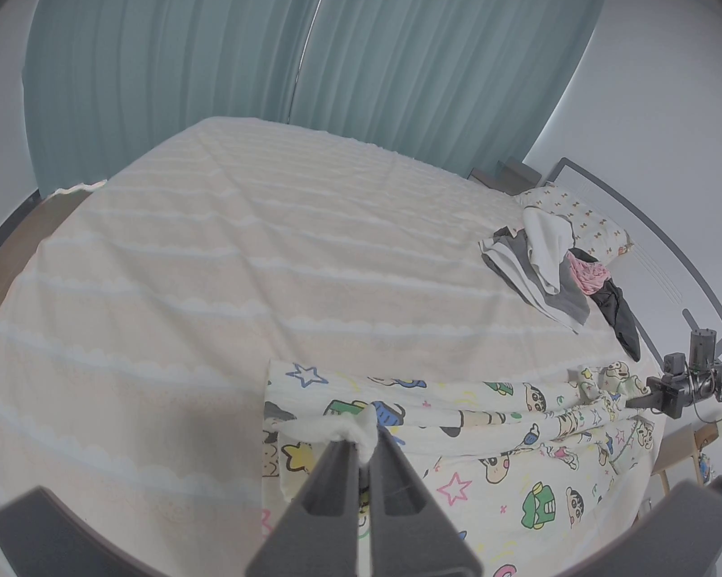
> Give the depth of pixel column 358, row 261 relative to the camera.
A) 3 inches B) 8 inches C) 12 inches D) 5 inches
C
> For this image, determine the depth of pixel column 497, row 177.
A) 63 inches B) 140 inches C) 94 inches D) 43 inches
A
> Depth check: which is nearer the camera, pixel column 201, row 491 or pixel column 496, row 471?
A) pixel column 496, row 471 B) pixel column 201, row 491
B
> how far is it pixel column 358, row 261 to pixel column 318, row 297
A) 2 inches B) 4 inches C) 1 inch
B
